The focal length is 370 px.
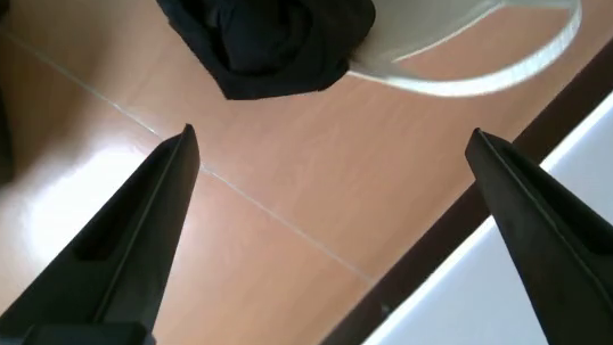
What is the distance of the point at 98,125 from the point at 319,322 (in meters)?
0.580

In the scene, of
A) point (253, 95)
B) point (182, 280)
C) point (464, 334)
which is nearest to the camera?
point (253, 95)

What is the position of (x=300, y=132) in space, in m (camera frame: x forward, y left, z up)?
(0.646, 0.011, 0.070)

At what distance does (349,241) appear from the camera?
737 millimetres

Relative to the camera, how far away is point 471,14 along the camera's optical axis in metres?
0.331

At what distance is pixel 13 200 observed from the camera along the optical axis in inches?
24.85

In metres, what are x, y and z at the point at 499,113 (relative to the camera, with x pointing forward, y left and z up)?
(0.671, -0.353, 0.109)

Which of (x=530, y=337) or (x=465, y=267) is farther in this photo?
(x=465, y=267)

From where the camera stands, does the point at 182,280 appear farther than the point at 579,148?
Yes

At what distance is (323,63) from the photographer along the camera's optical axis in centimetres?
27.2

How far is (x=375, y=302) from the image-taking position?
2.483ft

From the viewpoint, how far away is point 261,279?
747 millimetres

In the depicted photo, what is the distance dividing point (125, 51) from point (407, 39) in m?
0.443

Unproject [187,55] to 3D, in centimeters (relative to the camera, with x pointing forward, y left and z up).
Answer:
(58.1, 18.9, 18.6)

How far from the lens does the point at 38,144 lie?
603 millimetres

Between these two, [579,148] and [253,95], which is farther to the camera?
[579,148]

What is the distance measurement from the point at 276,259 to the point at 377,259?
8.07 inches

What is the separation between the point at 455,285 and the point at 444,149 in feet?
0.787

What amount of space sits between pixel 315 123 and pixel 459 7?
0.326 m

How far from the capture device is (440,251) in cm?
69.8

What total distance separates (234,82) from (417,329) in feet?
1.773

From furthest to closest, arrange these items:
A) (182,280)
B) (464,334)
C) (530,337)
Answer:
(182,280) > (464,334) > (530,337)

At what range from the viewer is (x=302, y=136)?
2.131ft
